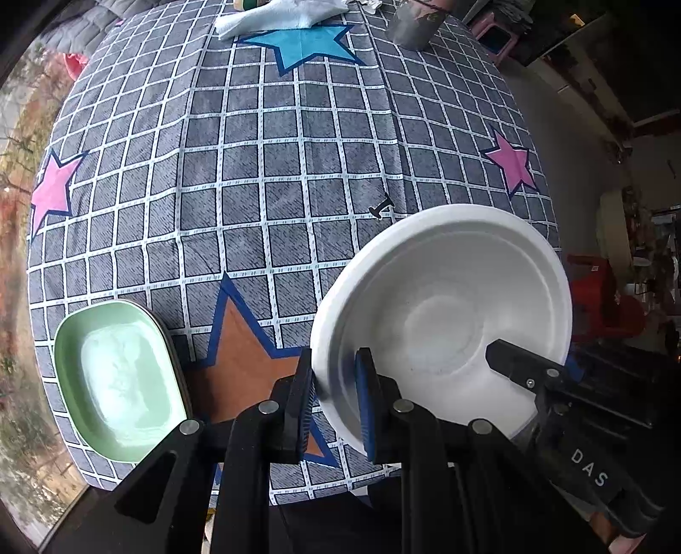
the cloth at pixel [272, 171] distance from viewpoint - 220 millimeters
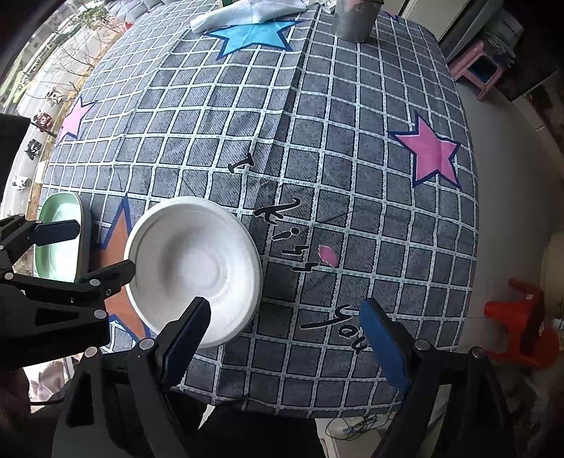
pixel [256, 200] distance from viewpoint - 217 millimeters
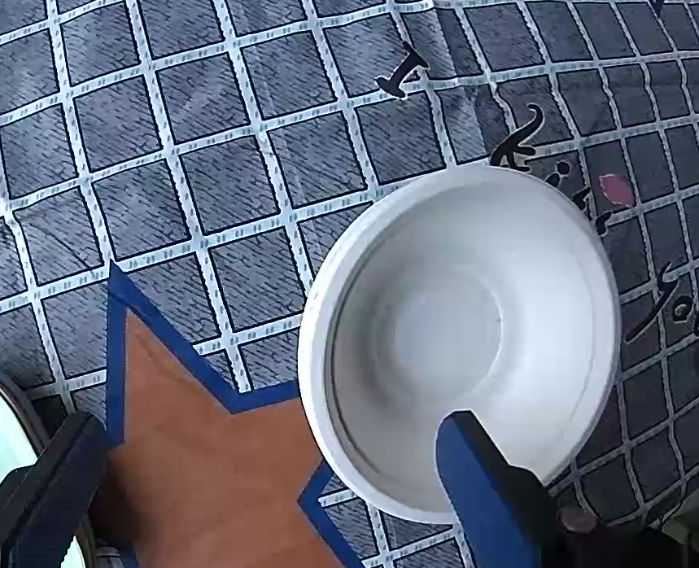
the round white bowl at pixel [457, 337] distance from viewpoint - 219 millimeters
